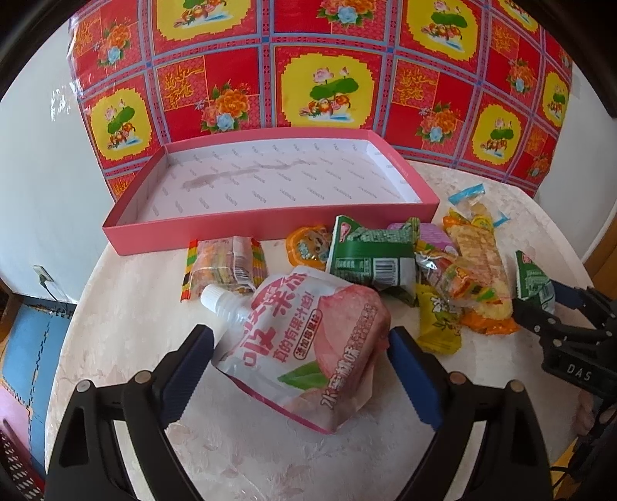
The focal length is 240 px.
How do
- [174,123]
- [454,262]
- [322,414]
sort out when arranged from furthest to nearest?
[174,123] → [454,262] → [322,414]

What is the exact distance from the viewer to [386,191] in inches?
8.83

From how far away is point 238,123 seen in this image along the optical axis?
25.7 centimetres

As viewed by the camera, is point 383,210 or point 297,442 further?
point 383,210

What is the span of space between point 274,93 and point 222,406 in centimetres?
30.8

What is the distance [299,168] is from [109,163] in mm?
308

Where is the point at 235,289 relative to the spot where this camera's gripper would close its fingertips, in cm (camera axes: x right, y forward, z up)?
(-4.0, 1.5, 1.8)

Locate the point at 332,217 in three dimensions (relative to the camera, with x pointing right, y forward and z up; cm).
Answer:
(2.4, 16.2, 3.2)

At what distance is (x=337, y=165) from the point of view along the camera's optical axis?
256mm

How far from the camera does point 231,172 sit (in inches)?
9.59

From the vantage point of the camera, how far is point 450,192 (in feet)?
0.794

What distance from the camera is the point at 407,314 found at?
13.6 cm

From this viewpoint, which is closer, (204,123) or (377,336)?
(377,336)

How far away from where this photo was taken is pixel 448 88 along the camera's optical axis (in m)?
0.206

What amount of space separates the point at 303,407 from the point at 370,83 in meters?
0.322

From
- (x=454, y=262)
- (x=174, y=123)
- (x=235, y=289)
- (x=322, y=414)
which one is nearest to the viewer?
(x=322, y=414)

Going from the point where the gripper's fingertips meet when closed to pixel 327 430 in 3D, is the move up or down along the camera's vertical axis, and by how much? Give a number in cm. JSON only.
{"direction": "down", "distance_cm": 3.1}

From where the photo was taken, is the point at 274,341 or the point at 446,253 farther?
the point at 446,253

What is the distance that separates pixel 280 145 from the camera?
0.909 feet

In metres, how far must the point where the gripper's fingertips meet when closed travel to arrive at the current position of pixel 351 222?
0.068

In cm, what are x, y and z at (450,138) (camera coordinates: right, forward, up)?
(22.9, 26.6, 18.8)

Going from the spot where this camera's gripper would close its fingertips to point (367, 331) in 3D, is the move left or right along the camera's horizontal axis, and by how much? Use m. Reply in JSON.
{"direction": "right", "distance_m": 0.029}

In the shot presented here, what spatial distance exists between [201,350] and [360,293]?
0.075 metres

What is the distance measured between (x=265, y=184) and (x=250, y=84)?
137 mm

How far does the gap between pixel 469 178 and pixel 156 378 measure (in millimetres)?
413

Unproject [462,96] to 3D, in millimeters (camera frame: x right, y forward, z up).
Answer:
(232, 208, 236)

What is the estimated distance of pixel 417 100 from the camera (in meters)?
0.229
